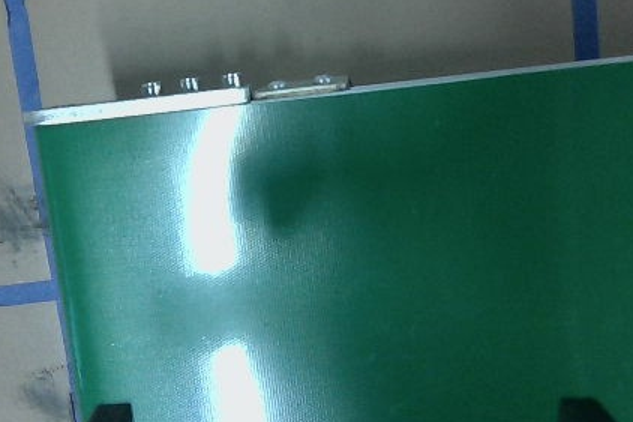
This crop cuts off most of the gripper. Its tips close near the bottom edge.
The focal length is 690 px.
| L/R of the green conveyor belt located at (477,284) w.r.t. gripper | right |
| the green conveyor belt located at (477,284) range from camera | 23.9 centimeters |
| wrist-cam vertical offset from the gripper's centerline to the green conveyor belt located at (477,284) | 0.9 centimeters up |
